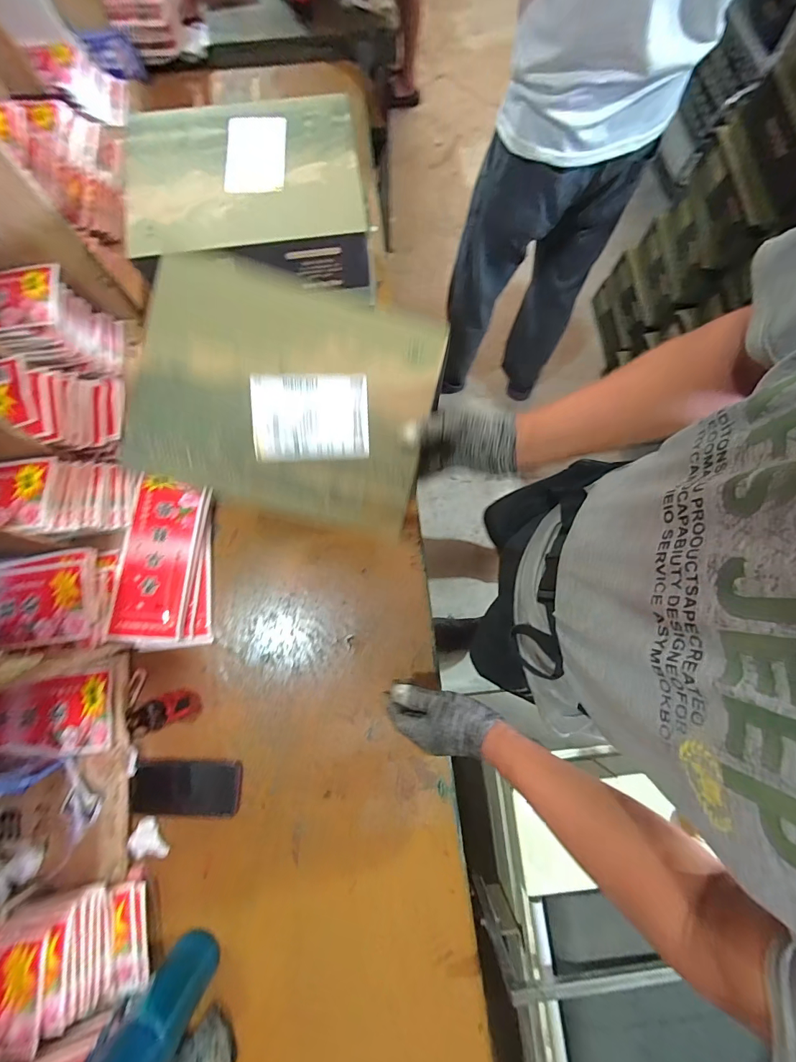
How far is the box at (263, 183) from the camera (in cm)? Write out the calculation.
Edge pixels: (125, 196), (366, 196)
Physical size ≈ 36.2 cm
Size in the image = 366 - 125 = 241 px
Focal length ≈ 400 px
Depth = focal length × physical size / size in the image = 400 × 36.2 / 241 = 60.1 cm
